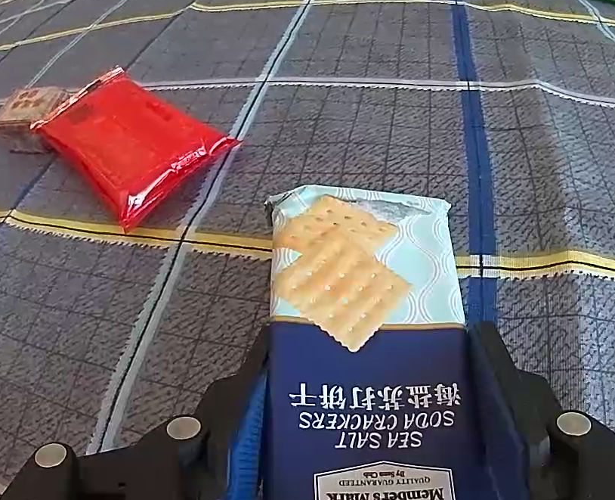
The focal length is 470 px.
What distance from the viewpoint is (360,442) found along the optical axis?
94 mm

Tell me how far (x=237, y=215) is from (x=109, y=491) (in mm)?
117

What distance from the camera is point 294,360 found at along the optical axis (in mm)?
106

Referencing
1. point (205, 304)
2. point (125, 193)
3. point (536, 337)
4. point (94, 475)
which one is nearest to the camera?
point (94, 475)

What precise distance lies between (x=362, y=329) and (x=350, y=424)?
24mm

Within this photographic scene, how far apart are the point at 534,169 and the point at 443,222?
5.9cm

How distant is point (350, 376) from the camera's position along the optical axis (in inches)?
4.07

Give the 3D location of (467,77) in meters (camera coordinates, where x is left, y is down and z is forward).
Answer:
(-0.078, -0.086, 0.211)

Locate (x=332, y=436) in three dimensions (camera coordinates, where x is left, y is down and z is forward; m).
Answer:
(-0.004, 0.040, 0.095)

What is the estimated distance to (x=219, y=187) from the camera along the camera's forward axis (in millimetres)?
184

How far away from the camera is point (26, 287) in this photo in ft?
0.55

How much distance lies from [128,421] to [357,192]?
0.326 ft

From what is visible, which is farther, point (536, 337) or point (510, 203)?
point (510, 203)

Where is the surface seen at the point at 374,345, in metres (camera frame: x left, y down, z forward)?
(-0.015, 0.023, 0.108)

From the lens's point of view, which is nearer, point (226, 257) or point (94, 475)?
point (94, 475)

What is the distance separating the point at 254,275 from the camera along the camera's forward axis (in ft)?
0.51

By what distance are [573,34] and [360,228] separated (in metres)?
0.22

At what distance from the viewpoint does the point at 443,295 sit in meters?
0.12

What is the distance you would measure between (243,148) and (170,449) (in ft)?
0.48

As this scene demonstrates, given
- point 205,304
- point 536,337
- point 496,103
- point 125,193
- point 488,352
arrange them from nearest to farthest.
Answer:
point 488,352, point 536,337, point 205,304, point 125,193, point 496,103

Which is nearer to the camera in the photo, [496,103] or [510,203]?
[510,203]

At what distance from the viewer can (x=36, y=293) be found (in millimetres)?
164

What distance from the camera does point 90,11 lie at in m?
0.39
